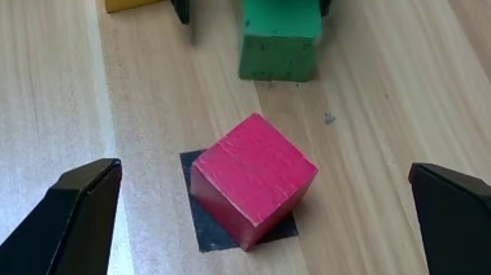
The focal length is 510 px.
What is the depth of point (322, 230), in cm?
25.1
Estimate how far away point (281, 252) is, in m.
0.245
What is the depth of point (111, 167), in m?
0.121
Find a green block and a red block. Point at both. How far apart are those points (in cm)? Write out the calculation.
Green block: at (279, 5), depth ≈ 27.0 cm
Red block: at (251, 179), depth ≈ 22.1 cm
Difference across the image ≈ 9.1 cm
Depth difference = 27.0 - 22.1 = 4.9 cm
Distance = sqrt(difference across the image^2 + depth difference^2) = sqrt(9.1^2 + 4.9^2) = 10.3 cm
